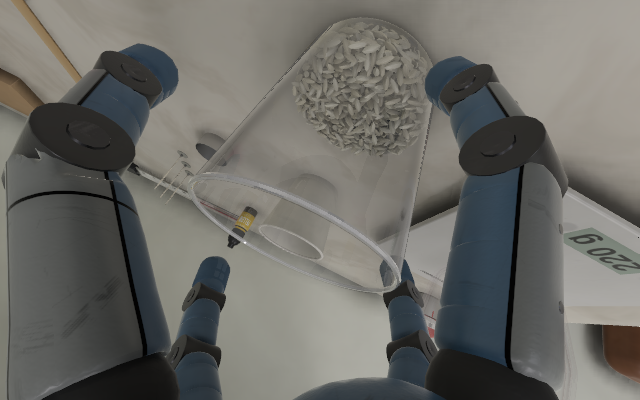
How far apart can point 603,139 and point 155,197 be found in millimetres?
634

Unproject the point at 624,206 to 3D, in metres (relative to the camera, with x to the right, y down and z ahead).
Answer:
(0.186, 0.004, 0.168)

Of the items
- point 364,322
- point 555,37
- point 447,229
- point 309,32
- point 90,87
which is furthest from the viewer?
point 364,322

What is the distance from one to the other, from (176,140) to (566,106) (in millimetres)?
370

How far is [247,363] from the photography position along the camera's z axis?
19.76 inches

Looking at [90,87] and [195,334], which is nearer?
[90,87]

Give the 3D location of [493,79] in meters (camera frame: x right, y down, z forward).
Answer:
(0.050, -0.035, 0.080)

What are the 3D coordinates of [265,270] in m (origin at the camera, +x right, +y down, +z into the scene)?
(-0.112, 0.145, 0.566)

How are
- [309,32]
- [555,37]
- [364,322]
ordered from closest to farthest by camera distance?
[555,37] < [309,32] < [364,322]

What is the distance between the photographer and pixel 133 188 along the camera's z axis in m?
0.552

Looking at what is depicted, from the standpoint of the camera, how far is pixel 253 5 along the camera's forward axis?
0.505ft

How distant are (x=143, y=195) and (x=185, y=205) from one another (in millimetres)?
81

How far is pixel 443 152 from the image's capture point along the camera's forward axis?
0.620 ft

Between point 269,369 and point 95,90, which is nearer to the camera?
point 95,90

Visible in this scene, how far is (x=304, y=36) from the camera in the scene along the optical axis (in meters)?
0.157

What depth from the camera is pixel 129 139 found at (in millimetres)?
64

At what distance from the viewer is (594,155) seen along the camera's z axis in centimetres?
14.8

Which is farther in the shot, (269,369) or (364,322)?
(364,322)

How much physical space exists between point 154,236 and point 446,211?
527 mm

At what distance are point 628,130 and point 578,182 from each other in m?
0.043

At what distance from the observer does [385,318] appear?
0.600 metres

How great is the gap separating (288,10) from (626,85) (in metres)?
0.160

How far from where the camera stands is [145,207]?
546 mm
